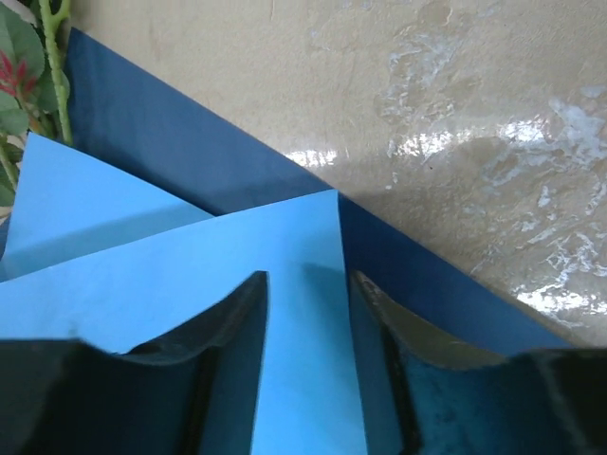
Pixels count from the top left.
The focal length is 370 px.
Prompt: What is the distance between the camera and the spot at pixel <106, 115>, in metres?
Response: 0.260

Prompt: I need to know which is nearer the camera, the spot at pixel <189, 117> or the spot at pixel <197, 270>.
Response: spot at pixel <197, 270>

Prompt: How far from the camera would you say the spot at pixel <363, 257> is, in metres?
Response: 0.203

Prompt: Has the spot at pixel <100, 337> got more than 0.4m of space between it and the camera? (Y/N)
Response: N

Prompt: How far apart are the spot at pixel <100, 337> and the spot at pixel <197, 270> in real space, point to point, in metres?
Response: 0.072

Prompt: What's the distance from my viewpoint to the spot at pixel <484, 256>, in metres?
Response: 0.180

Prompt: Where along the depth axis is the spot at pixel <443, 266>, counting from the camera, in metres?
Response: 0.187

Prompt: Can you measure the spot at pixel <484, 256> to the spot at pixel <106, 115>, in metres?
Response: 0.259

